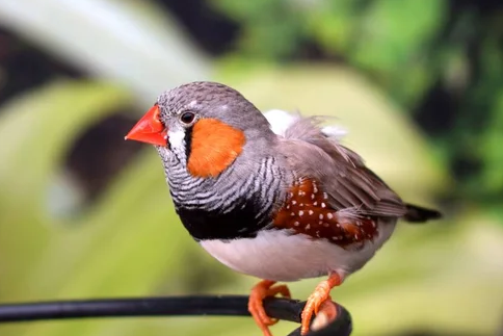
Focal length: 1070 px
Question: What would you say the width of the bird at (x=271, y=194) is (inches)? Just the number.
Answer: 1.7

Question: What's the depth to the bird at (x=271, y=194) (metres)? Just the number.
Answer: 0.267

